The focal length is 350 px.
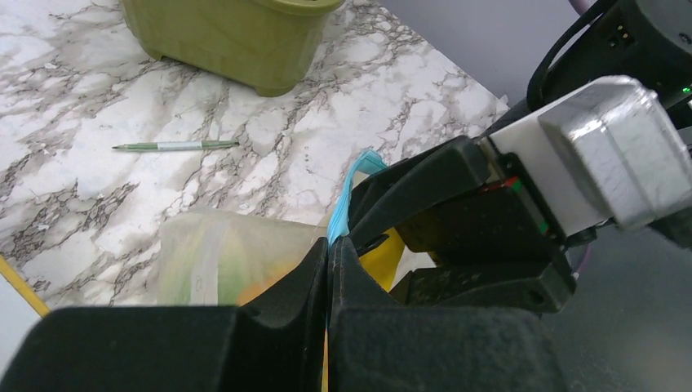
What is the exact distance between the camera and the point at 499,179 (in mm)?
158

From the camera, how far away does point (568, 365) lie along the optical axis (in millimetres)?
473

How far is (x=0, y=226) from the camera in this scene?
13.06 inches

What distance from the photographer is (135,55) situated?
1.499 ft

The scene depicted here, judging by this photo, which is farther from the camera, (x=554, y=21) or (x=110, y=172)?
(x=554, y=21)

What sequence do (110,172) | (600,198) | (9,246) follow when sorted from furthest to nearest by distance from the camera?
(110,172) → (9,246) → (600,198)

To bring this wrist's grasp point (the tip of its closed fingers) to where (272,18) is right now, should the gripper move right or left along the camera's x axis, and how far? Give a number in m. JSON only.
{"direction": "left", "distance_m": 0.074}

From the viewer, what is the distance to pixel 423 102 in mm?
601

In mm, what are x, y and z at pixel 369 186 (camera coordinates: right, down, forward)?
(12, -8, 214)

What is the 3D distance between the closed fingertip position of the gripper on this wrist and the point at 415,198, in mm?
46

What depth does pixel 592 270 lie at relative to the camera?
56.3cm

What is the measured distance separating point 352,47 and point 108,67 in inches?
14.19

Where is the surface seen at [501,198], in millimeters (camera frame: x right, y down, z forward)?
(67, -1, 156)

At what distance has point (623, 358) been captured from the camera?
1.671 ft

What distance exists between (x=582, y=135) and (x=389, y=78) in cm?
52.6

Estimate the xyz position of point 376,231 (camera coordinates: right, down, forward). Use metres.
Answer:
(0.014, 0.016, 0.178)

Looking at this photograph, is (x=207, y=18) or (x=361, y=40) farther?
(x=361, y=40)

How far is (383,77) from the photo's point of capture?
59.7 centimetres

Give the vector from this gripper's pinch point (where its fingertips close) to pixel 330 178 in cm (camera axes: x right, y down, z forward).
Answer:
(-1.7, -4.8, 32.8)

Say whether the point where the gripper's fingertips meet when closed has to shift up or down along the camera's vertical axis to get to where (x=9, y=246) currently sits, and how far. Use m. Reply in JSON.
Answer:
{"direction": "down", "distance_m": 0.024}

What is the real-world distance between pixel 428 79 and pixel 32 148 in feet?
1.86

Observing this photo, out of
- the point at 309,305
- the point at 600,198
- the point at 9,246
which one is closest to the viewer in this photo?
the point at 309,305

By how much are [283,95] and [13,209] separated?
0.33 m

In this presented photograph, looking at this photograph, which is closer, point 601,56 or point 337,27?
point 601,56

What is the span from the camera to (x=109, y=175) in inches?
15.08

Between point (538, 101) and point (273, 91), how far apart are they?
1.213ft

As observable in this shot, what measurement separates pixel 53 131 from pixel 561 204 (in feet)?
1.58
